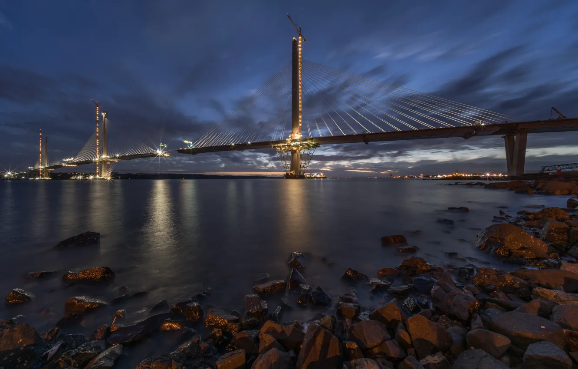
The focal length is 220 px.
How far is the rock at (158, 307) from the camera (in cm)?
370.1
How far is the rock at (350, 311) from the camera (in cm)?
328.1
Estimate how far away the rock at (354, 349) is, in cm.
244.1
